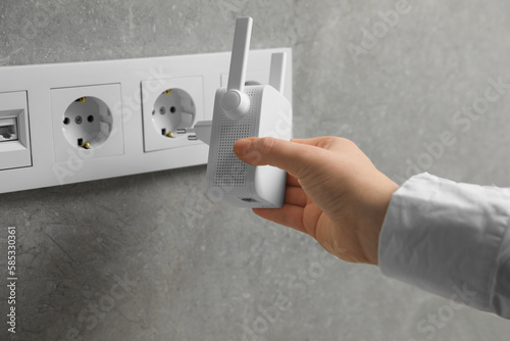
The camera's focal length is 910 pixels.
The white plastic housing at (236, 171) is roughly 6 cm across.
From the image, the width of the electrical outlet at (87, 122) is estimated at 6 cm.
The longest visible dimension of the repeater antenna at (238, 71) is 8 cm.
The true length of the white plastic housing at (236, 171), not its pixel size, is 10 cm.
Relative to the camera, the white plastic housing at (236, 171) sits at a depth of 74 cm.
